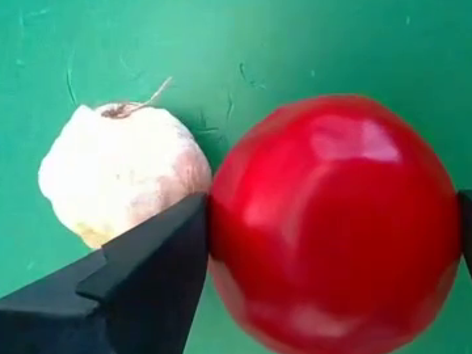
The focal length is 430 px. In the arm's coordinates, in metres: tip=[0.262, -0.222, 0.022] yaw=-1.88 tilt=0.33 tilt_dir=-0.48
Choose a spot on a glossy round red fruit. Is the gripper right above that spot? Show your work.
Glossy round red fruit: pixel (329, 224)
Where the gripper would land: (329, 216)
Gap right in the picture ≈ -0.003 m
Gap up in the picture ≈ 0.003 m
Picture right, in the arm's axes = (cos(yaw), sin(yaw)) = (cos(-1.88), sin(-1.88)) = (-0.304, -0.953)
Picture up, in the arm's axes = (-sin(yaw), cos(yaw)) = (0.953, -0.304)
Move = gap right × picture right + gap up × picture up = -0.003 × (-0.304, -0.953) + 0.003 × (0.953, -0.304) = (0.004, 0.002) m
Target = tip + move = (0.262, -0.222) + (0.004, 0.002) = (0.266, -0.220) m
Distance to move = √(0.004² + 0.002²) = 0.004 m
Lined up (within 0.02 m)? 0.004 < 0.02, so yes
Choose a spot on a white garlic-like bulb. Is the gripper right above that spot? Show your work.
White garlic-like bulb: pixel (119, 169)
Where the gripper would land: (329, 216)
Gap right in the picture ≈ -0.051 m
Gap up in the picture ≈ 0.013 m
Picture right, in the arm's axes = (cos(yaw), sin(yaw)) = (cos(-1.88), sin(-1.88)) = (-0.304, -0.953)
Picture up, in the arm's axes = (-sin(yaw), cos(yaw)) = (0.953, -0.304)
Move = gap right × picture right + gap up × picture up = -0.051 × (-0.304, -0.953) + 0.013 × (0.953, -0.304) = (0.028, 0.045) m
Target = tip + move = (0.262, -0.222) + (0.028, 0.045) = (0.290, -0.177) m
Distance to move = √(0.028² + 0.045²) = 0.053 m
Lined up (within 0.02 m)? 0.053 ≥ 0.02, so no
